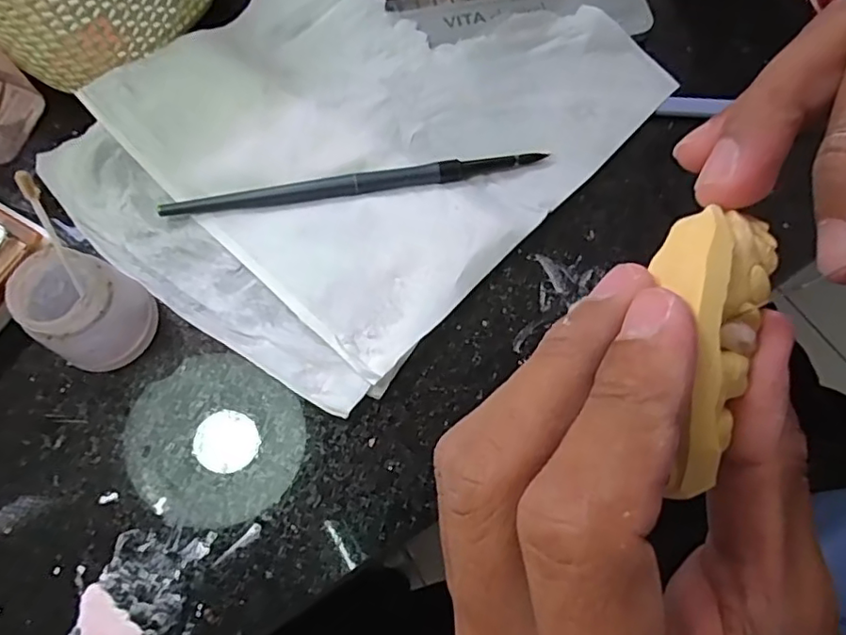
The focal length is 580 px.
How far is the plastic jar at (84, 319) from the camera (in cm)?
21.7
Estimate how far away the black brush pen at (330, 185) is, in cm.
24.9
